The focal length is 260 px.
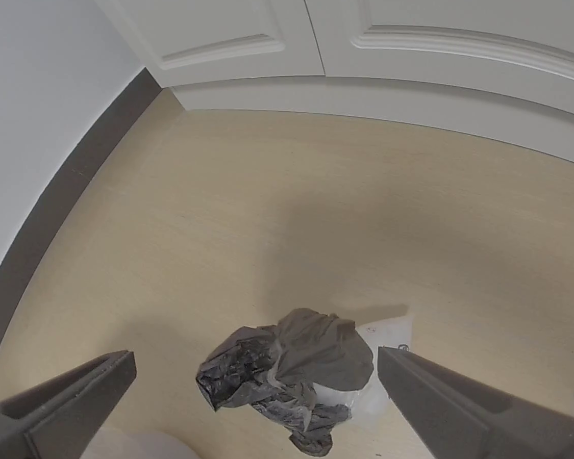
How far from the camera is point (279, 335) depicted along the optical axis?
15.7 centimetres

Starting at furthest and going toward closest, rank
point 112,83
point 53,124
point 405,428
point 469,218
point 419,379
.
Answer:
point 112,83, point 53,124, point 469,218, point 405,428, point 419,379

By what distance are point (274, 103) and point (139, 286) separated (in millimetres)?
407

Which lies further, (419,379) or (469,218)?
(469,218)

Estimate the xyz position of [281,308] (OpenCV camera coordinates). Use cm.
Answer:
(-0.5, 9.4, 31.0)

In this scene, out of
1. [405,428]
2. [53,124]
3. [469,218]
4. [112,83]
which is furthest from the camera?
[112,83]

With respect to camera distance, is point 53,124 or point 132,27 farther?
point 53,124

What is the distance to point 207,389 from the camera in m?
0.136

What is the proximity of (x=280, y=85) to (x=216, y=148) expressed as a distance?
172 mm

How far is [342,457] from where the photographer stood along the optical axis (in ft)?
0.711

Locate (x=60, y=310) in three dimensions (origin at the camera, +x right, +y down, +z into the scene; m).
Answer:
(-0.466, 0.175, 0.416)

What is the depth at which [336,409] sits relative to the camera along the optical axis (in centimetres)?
18.2

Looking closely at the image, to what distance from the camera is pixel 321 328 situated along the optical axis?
0.151 m

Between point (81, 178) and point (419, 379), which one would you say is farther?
point (81, 178)

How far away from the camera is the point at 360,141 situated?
394mm

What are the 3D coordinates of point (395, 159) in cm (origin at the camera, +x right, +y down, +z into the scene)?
(15.7, -9.8, 36.2)

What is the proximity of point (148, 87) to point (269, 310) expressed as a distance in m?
0.756

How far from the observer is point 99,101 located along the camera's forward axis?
22.00 inches

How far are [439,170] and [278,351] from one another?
32.2 cm

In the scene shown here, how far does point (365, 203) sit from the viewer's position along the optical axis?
13.54 inches

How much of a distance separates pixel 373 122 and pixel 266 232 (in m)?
0.248

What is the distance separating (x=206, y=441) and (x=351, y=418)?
0.603 feet

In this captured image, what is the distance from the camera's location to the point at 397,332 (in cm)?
23.0
